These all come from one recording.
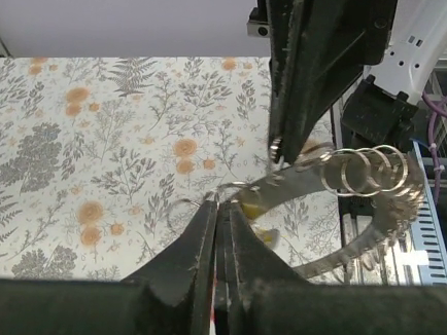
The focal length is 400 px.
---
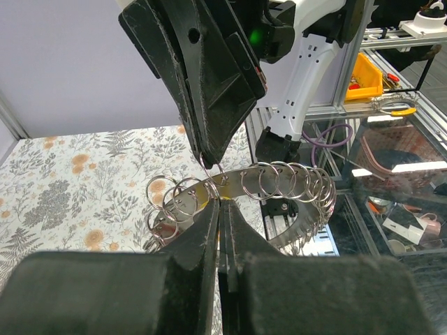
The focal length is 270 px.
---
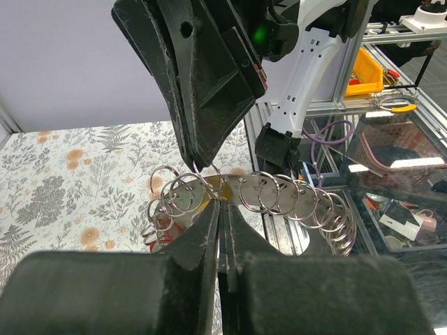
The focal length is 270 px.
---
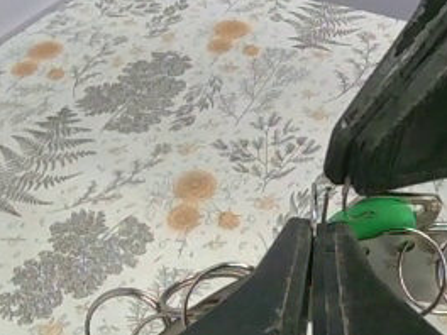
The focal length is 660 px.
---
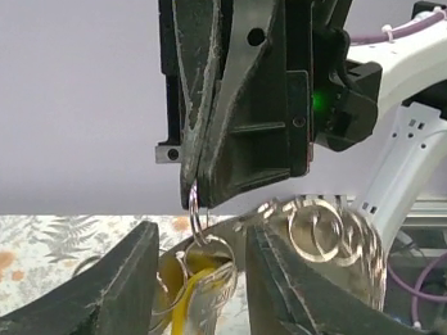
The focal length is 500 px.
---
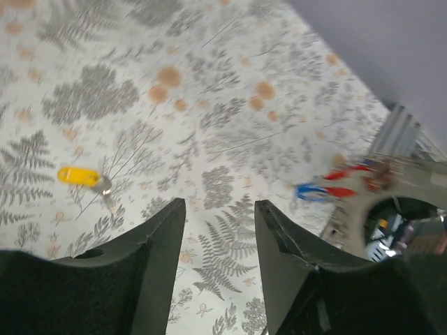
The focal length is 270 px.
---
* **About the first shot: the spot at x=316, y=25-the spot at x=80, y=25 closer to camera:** The spot at x=316, y=25.
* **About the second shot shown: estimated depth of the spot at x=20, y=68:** 737 mm.
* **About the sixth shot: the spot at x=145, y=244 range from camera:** 83 mm.
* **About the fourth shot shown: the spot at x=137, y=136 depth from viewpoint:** 677 mm.
